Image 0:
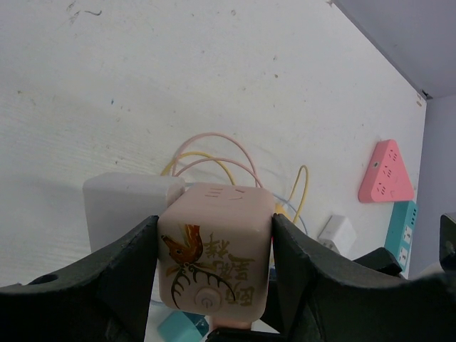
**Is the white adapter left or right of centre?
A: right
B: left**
A

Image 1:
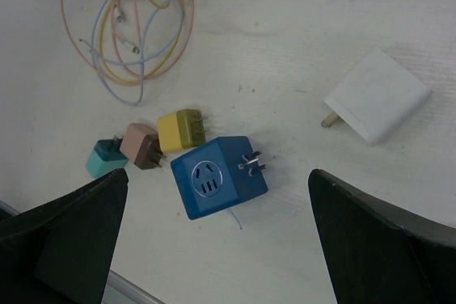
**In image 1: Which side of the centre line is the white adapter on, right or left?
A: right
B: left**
A

